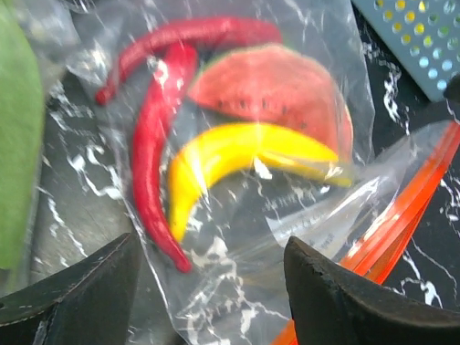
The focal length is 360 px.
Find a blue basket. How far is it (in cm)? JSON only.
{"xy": [436, 23], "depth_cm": 32.5}
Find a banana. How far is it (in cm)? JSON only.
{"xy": [225, 150], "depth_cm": 24.2}
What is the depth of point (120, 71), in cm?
25.3
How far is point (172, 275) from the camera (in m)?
0.241
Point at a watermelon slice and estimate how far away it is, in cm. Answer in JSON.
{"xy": [268, 82], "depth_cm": 27.4}
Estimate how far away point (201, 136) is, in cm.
24.4
